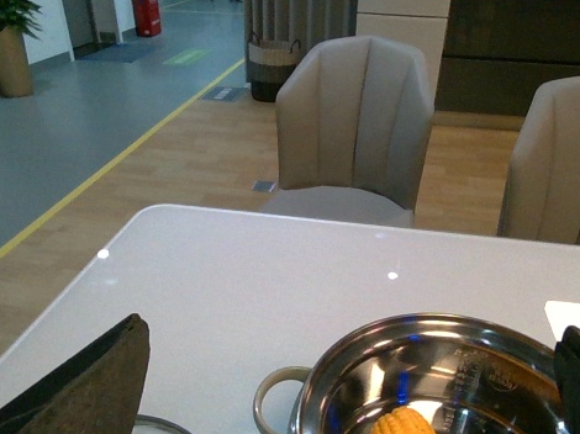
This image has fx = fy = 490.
**Question:** Tell me how far into the scene the table at (243, 289) sits, measured from the camera. In millimeters, please. A rough figure will do.
**Answer:** 699

**Question:** Along the viewing direction, how far away is the spot at pixel (66, 328)? In millimeters, please. A rough figure will do.
**Answer:** 626

**Question:** Depth estimate for the spot at pixel (337, 95), please. In millimeters, please. A rough figure will do.
**Answer:** 1390

**Question:** Taking depth into account, what's the distance between the spot at pixel (484, 344) and the table at (243, 289)? In millimeters, please. A rough figure will do.
**Answer:** 381

**Question:** From the camera's point of view, is the spot at pixel (283, 371) more than 200 mm away? Write 1 for yes and 0 for no.
**Answer:** 1

**Question:** Judging from the image, how far is the spot at pixel (569, 312) from the spot at pixel (337, 95)? In millimeters, please. A rough figure will do.
**Answer:** 913

**Question:** how far away is the spot at pixel (569, 312) from the camera in this shot
In millimeters, please. A rough figure will do.
**Answer:** 644

